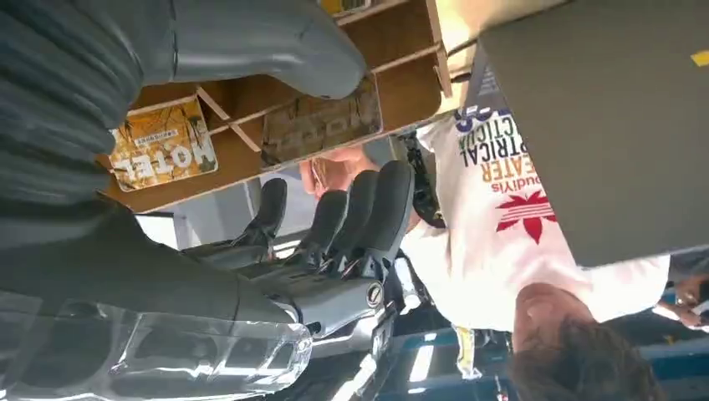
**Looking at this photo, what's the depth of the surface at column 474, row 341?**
6.6ft

